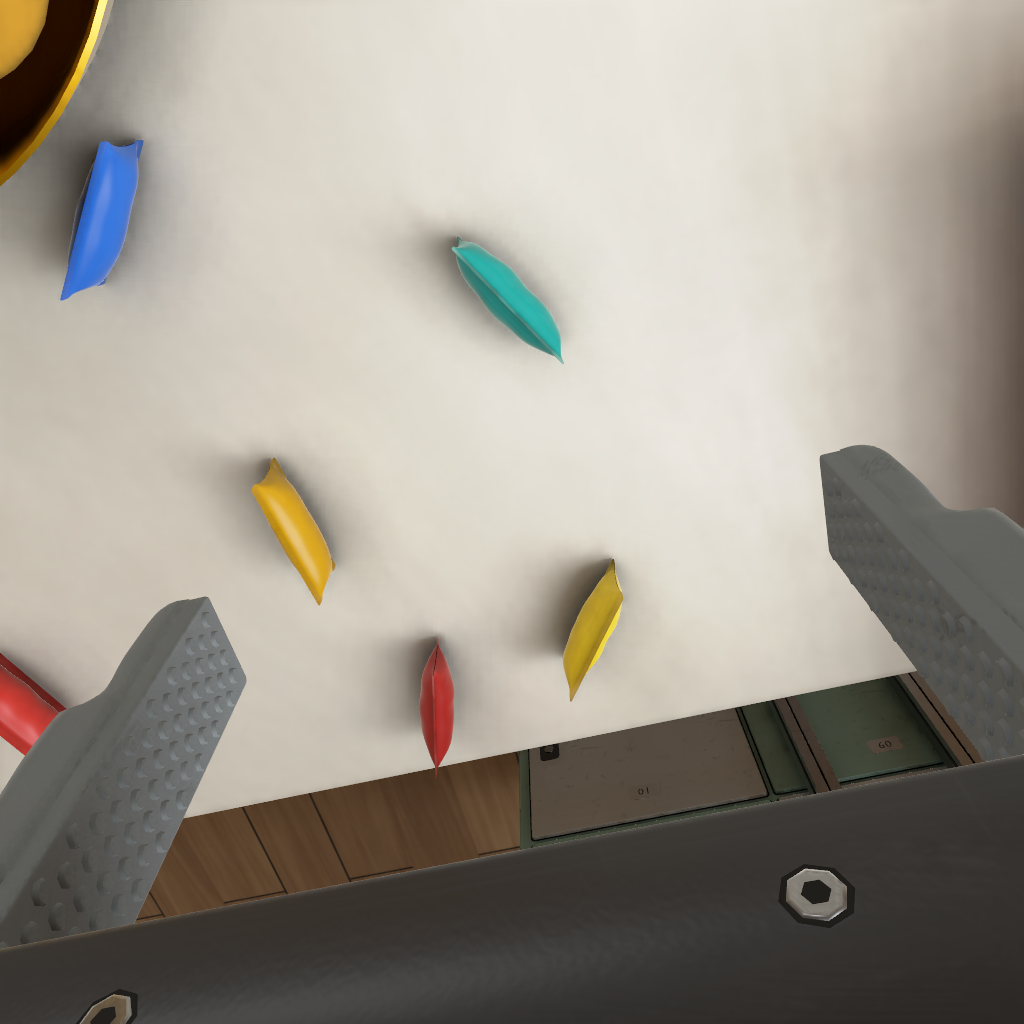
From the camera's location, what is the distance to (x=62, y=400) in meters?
0.438

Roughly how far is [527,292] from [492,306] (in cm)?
1.8

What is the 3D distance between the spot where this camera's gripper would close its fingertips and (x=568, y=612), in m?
0.347

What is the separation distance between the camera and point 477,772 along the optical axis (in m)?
1.512

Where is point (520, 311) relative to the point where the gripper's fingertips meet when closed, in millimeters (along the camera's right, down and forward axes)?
(3, -103, 231)

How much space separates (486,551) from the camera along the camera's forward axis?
47.7 centimetres

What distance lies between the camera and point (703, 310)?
1.378ft

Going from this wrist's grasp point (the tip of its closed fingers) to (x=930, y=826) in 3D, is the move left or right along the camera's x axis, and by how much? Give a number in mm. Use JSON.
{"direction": "right", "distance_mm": 28}

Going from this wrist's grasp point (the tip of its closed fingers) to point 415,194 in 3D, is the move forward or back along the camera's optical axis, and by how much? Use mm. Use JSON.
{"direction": "forward", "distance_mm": 244}

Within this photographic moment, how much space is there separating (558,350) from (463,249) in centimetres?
6.3

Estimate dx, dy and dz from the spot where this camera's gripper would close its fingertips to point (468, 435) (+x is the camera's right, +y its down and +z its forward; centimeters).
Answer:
(-2.4, -5.2, 29.5)

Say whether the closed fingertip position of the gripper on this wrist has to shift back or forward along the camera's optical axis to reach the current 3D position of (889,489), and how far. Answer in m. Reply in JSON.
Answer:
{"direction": "back", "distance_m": 0.028}

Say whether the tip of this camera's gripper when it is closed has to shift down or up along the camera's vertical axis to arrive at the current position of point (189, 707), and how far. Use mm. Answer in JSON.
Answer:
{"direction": "down", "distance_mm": 21}

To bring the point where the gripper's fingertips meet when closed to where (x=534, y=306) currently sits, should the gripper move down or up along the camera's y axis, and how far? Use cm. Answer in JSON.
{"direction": "up", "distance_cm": 10.6}

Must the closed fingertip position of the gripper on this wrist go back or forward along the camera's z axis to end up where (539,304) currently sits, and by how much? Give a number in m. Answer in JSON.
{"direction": "forward", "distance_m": 0.238}

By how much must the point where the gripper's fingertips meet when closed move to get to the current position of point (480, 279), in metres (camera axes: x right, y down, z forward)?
(-0.015, -0.116, 0.224)

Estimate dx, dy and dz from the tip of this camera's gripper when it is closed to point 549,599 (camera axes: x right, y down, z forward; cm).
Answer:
(2.1, 4.0, 33.8)

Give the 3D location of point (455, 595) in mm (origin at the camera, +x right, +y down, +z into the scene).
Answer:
(-33, 49, 489)

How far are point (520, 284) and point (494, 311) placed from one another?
1.7 cm

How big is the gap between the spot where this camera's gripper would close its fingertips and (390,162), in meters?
0.301
